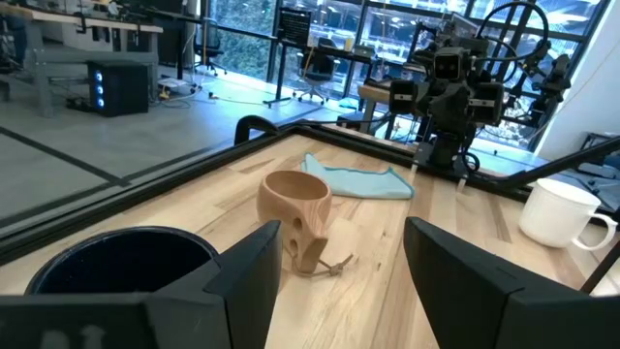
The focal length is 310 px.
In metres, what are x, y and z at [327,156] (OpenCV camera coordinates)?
(0.033, -0.048, 0.708)

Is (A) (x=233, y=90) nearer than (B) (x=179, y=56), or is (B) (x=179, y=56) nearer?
(B) (x=179, y=56)

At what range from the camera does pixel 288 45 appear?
3.721 meters

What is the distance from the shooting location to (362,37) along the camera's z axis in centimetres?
379.3

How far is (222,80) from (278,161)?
4690 millimetres

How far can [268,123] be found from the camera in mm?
719

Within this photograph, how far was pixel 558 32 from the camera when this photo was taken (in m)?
3.535

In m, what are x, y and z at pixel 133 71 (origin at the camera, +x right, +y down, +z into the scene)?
(-1.658, -0.980, 2.864)

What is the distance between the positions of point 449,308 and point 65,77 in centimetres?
372.1

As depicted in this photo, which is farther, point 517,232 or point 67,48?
point 67,48

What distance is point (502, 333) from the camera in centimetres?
5.9

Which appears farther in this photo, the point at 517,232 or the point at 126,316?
the point at 517,232

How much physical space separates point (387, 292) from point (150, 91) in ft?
11.792

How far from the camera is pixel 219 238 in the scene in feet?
1.235

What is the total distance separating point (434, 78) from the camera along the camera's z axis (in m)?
0.560

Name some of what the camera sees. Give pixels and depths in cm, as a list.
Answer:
- black mug (115, 267): 22.2 cm

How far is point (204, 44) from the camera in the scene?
4.557 metres

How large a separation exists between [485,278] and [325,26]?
13.929 ft
